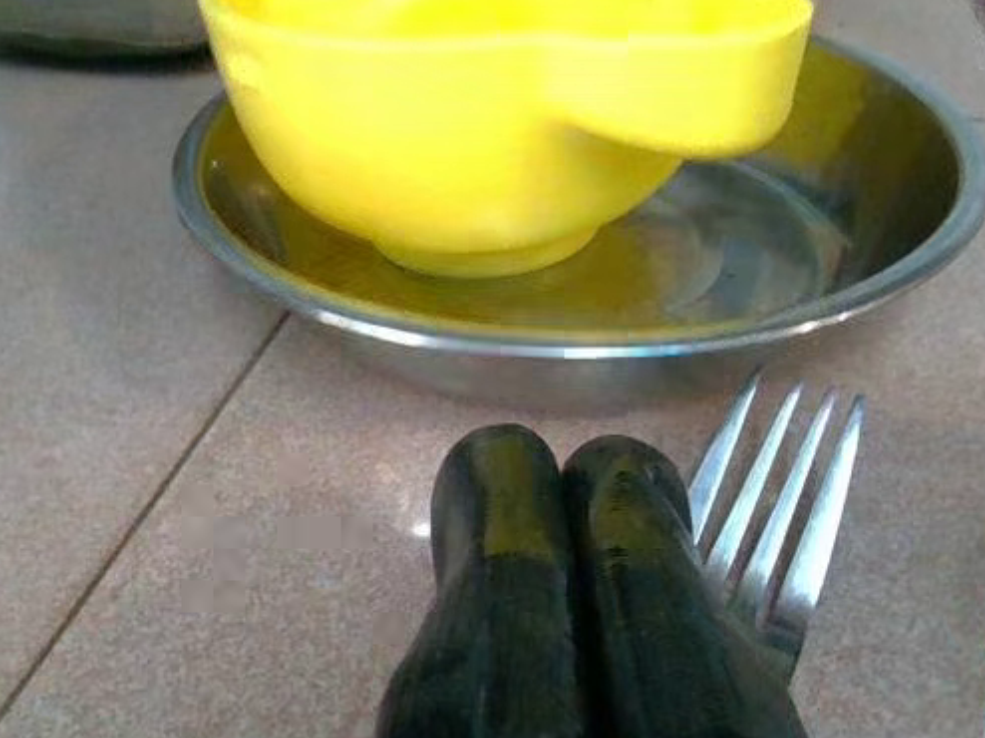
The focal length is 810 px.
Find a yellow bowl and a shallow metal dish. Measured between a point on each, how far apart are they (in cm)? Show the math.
Yellow bowl: at (467, 122), depth ≈ 12.7 cm
Shallow metal dish: at (760, 252), depth ≈ 18.6 cm
Offset across the image ≈ 6.6 cm
Depth offset = 18.6 - 12.7 = 5.9 cm
Straight-line distance = √(offset across the image² + depth offset²) = √(6.6² + 5.9²) = 8.9 cm
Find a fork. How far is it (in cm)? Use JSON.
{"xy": [776, 613], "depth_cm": 11.9}
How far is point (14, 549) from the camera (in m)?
0.134
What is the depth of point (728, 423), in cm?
14.6
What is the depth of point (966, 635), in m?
0.113
